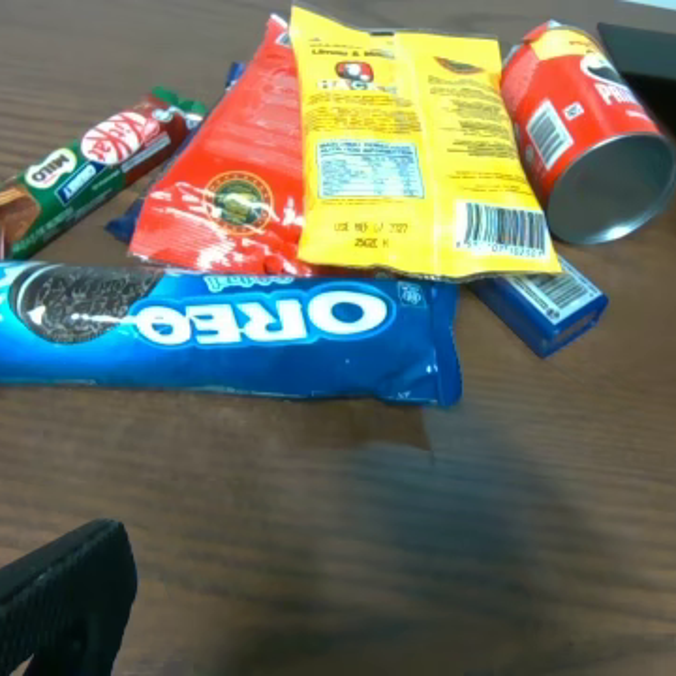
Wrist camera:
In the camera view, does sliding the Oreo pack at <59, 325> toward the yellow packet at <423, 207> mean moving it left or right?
right
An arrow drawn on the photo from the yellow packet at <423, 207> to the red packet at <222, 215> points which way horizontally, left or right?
left
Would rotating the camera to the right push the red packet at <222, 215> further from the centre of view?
yes
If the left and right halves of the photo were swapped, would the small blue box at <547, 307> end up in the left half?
yes
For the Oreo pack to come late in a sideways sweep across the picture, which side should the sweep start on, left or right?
right
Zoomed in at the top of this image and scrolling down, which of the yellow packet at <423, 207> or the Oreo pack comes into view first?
the yellow packet
